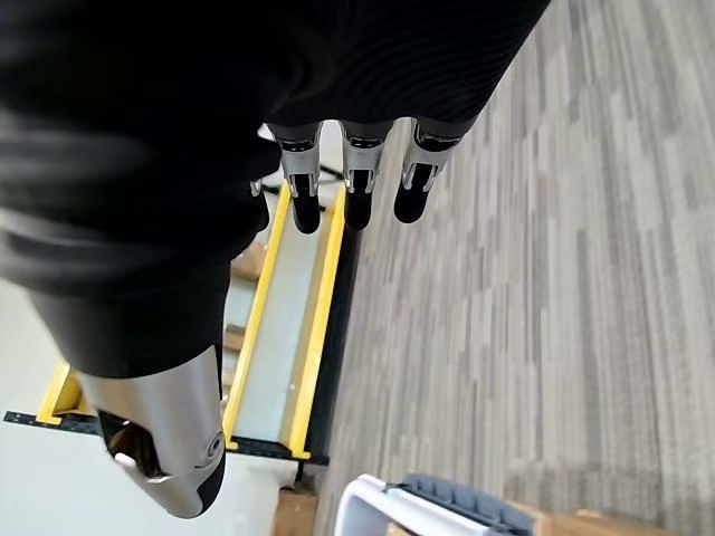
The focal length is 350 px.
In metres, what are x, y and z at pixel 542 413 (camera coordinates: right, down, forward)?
(0.388, 0.247, 0.681)

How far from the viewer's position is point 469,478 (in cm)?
80.9

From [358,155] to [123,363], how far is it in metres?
0.12

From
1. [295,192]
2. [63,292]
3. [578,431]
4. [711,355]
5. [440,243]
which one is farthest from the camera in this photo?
[440,243]

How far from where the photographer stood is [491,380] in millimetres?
819

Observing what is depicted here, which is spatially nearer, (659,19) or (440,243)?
(659,19)

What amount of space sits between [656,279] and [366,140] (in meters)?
0.64

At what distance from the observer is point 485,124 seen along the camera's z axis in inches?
43.75

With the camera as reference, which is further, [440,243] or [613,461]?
[440,243]

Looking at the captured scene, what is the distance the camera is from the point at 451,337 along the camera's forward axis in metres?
0.99

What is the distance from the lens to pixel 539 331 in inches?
28.89

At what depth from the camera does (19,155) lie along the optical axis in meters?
0.05

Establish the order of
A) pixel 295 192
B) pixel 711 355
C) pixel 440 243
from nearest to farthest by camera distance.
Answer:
pixel 295 192
pixel 711 355
pixel 440 243

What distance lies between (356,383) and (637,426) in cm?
109.7

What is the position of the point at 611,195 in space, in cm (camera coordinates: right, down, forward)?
(50.7, -16.7, 66.1)

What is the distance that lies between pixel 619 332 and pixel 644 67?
515 millimetres

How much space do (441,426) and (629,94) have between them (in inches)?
33.25

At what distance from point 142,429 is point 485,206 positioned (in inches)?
41.65

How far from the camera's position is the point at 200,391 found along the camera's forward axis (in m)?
0.09

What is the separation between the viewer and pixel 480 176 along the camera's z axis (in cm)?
105.8

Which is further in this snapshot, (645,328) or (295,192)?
(645,328)

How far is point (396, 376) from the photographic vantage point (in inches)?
48.39

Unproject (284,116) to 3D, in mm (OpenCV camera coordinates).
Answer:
(-16, -47, 99)
